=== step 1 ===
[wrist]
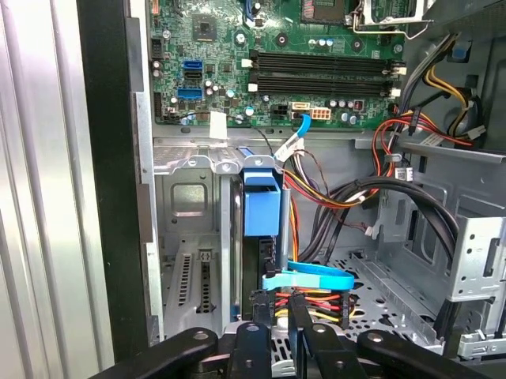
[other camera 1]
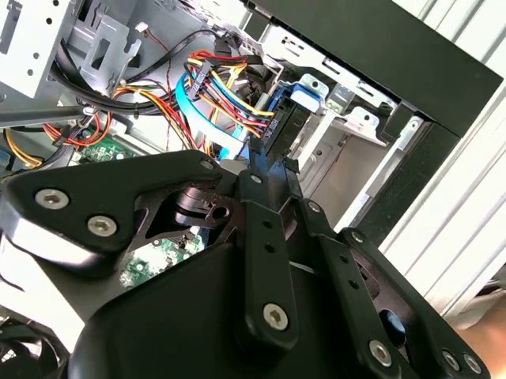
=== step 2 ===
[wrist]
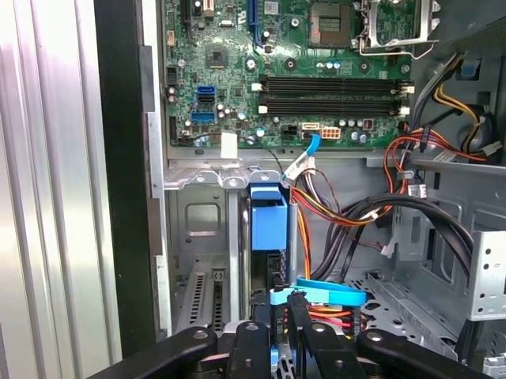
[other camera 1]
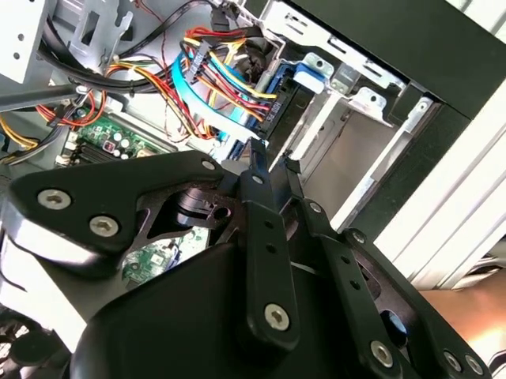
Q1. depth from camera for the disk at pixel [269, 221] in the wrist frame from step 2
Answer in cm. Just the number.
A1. 18.9

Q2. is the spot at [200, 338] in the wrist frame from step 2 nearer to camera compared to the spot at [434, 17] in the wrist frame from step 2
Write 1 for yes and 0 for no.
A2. 1

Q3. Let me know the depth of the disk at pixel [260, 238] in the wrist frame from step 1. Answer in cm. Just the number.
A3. 19.5

